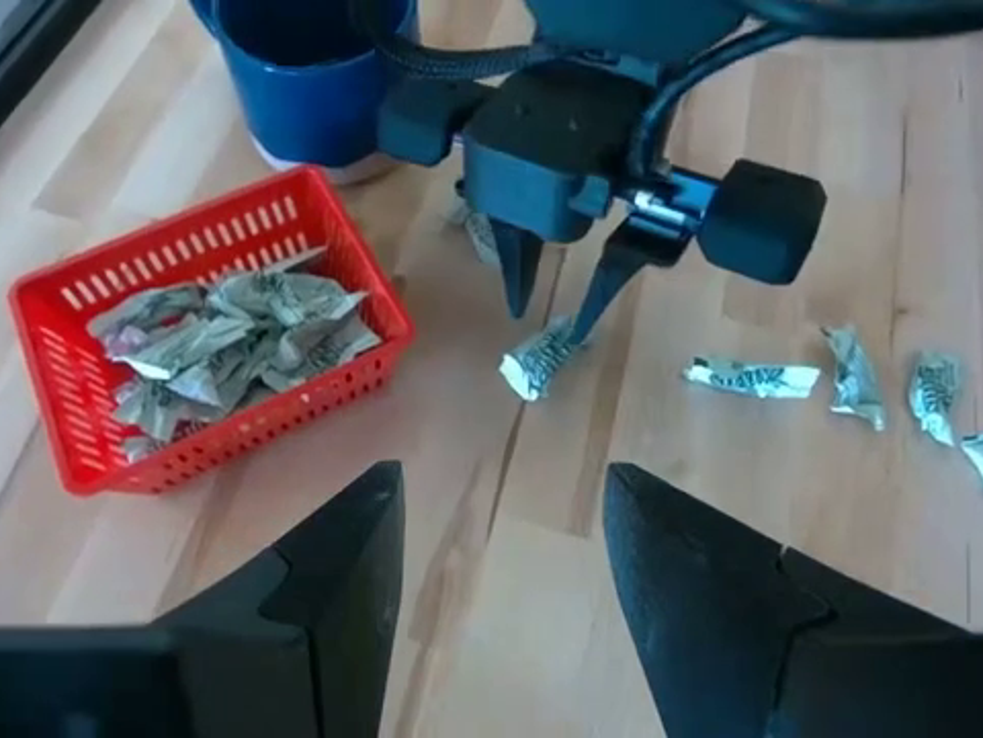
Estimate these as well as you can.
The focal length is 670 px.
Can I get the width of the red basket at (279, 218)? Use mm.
150 millimeters.
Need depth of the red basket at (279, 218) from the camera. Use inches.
13.2 inches.
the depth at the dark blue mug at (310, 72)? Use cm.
31.5 centimeters.
